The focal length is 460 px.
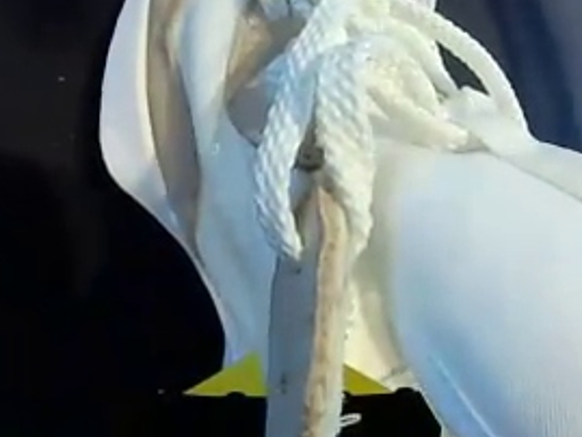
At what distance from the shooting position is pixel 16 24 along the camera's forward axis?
153mm

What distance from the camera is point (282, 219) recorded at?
0.246 feet

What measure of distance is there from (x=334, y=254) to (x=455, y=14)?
0.28 m

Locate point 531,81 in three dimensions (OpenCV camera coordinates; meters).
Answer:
(0.192, -0.105, 0.316)

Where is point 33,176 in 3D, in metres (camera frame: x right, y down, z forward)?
(-0.099, -0.014, 0.156)

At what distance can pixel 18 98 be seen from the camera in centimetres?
15.4

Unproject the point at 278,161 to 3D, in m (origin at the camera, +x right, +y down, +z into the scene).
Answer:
(-0.002, -0.009, 0.075)

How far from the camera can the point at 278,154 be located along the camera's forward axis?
0.245 ft

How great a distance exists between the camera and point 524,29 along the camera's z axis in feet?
1.06

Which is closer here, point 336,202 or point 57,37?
point 336,202

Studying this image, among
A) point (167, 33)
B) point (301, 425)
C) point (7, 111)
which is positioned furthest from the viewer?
point (7, 111)

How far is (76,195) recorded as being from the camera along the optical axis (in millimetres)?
164

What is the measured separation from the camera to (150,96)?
131mm

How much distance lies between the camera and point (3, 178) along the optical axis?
150 millimetres

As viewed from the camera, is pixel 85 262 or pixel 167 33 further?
pixel 85 262

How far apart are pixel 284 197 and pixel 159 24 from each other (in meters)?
0.09

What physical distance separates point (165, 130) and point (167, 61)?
0.83 inches

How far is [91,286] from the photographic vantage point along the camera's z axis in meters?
0.16

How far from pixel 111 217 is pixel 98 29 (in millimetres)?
80

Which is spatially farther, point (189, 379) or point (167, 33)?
point (189, 379)

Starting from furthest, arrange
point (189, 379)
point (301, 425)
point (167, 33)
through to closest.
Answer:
point (189, 379) > point (167, 33) > point (301, 425)

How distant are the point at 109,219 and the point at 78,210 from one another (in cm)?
1.3

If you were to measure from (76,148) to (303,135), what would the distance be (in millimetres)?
125
